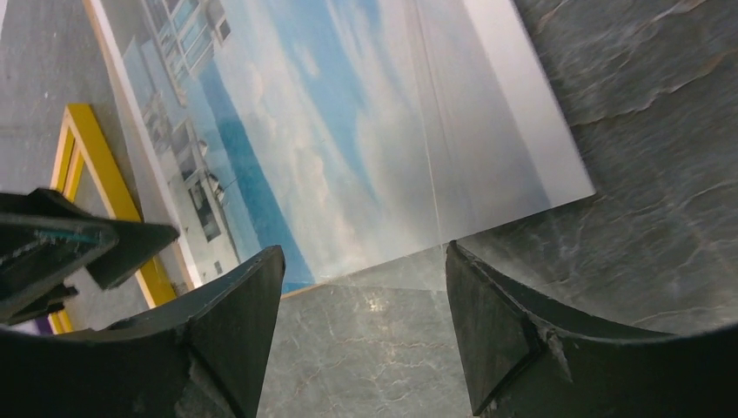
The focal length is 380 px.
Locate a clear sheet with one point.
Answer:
[409, 266]

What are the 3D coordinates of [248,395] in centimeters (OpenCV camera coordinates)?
(-3.3, 5.2, 10.4)

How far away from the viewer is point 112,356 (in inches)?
1.94

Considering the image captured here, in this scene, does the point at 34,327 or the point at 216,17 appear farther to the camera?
the point at 34,327

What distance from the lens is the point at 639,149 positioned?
0.119m

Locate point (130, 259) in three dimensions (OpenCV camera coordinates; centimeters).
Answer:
(-19.2, 4.0, 30.4)

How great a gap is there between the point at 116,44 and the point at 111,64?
25mm

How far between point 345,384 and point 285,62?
7.46 inches

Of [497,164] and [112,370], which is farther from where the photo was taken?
[497,164]

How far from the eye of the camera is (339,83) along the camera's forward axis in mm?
182

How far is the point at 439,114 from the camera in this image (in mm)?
155

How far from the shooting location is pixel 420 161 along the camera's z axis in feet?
0.538

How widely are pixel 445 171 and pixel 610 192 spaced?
0.060 metres

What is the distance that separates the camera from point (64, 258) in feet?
0.713

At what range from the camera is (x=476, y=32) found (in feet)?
0.459

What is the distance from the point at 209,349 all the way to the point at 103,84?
0.392 meters

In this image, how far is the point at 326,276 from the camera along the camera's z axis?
0.215m

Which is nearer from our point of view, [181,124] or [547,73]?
[547,73]
